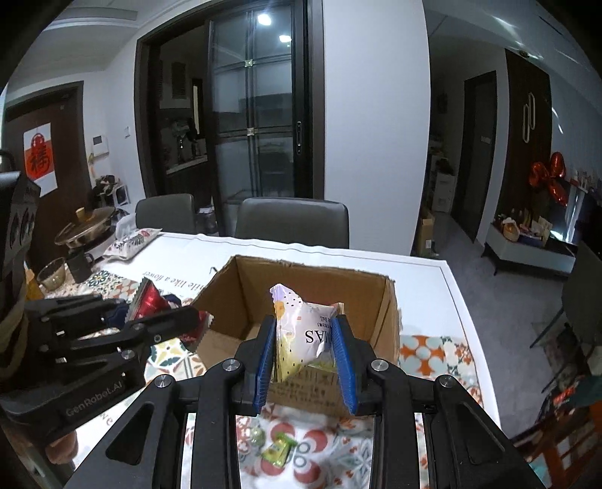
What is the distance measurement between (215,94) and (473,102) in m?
3.01

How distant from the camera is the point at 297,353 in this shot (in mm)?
96

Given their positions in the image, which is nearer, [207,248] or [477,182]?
[207,248]

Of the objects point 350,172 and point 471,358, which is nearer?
point 471,358

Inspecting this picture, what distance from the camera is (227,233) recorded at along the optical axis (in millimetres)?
1811

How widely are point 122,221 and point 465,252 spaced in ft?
8.98

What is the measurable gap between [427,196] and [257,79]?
9.359 ft

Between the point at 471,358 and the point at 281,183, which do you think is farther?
the point at 281,183

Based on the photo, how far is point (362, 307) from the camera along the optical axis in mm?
327

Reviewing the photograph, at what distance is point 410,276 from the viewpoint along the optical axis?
543 millimetres

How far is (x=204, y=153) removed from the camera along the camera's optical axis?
2.95m

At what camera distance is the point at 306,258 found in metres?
0.62

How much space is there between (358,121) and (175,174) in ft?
5.80

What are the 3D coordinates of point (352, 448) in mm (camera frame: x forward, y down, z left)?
(223, 246, -63)

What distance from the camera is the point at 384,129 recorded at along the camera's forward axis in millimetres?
1071

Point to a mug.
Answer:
(79, 265)

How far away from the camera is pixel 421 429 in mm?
230

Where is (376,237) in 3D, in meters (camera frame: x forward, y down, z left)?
(1.425, -0.135, -0.458)
